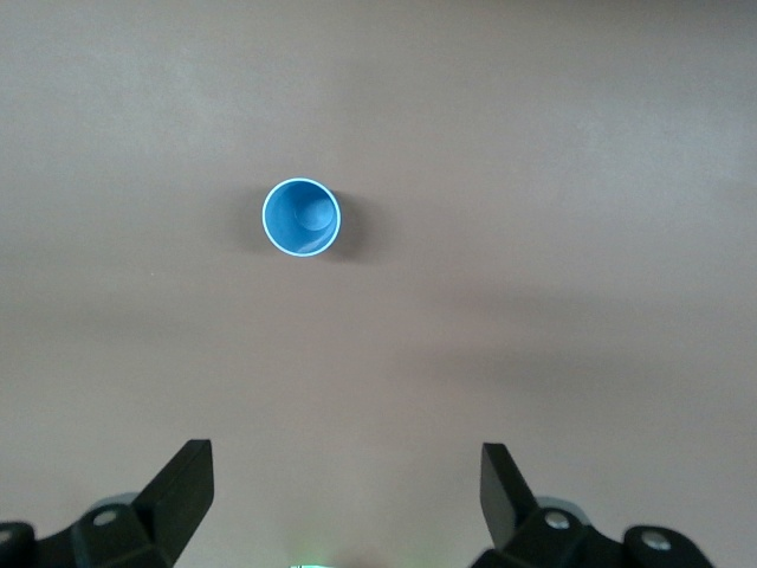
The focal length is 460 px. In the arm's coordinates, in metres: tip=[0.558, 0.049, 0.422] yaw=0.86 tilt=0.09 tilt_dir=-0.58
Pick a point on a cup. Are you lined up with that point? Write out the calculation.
Cup: pixel (301, 210)
Going straight down, the gripper lands at: (365, 264)
Offset right in the image ≈ -0.078 m
Offset up in the image ≈ 0.069 m
Image right, in the arm's axes = (cos(yaw), sin(yaw)) = (cos(0.86), sin(0.86)) = (0.652, 0.758)
Image up, in the arm's axes = (-sin(yaw), cos(yaw)) = (-0.758, 0.652)
Move = offset right · image right + offset up · image up = -0.078 · (0.652, 0.758) + 0.069 · (-0.758, 0.652) = (-0.103, -0.014) m
New position = tip + move = (0.558, 0.049) + (-0.103, -0.014) = (0.455, 0.035) m
Distance to move = √((-0.103)² + (-0.014)²) = 0.104 m
Lined up (within 0.02 m)? 0.104 ≥ 0.02, so no
